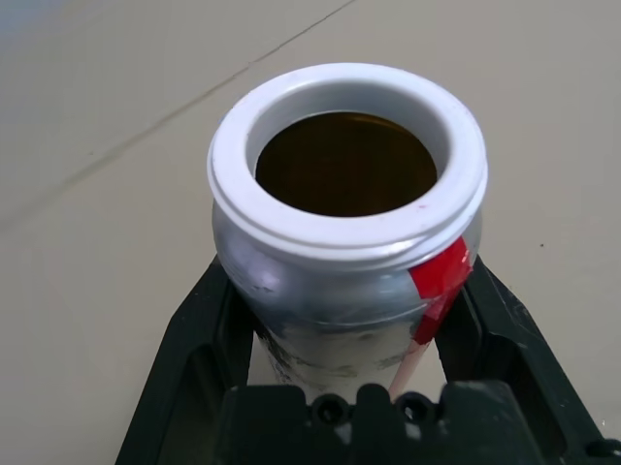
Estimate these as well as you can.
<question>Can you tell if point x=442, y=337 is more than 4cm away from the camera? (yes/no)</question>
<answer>Yes</answer>
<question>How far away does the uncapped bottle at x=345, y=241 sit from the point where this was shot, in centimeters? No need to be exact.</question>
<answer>Roughly 6cm</answer>
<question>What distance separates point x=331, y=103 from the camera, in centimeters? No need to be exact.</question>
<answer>Roughly 9cm</answer>
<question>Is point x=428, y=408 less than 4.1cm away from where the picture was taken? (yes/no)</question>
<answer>No</answer>
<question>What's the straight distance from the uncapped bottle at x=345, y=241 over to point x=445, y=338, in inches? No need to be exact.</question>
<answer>Roughly 2in</answer>
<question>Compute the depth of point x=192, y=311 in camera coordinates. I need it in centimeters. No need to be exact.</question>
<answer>Roughly 8cm</answer>
